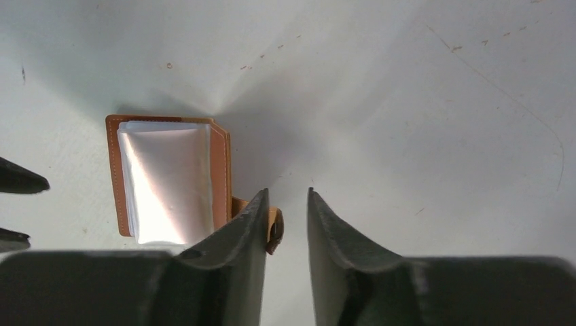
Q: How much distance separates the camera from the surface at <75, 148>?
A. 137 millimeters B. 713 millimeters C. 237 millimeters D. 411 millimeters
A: C
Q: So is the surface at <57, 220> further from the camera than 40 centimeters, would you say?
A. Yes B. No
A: B
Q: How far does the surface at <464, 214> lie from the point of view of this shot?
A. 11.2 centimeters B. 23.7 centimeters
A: B
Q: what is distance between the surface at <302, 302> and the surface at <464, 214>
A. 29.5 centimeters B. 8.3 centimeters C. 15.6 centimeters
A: C
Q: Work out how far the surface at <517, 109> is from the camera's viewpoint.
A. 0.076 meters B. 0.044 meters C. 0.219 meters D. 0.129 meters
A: C
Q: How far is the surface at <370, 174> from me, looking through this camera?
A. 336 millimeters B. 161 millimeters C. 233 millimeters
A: C
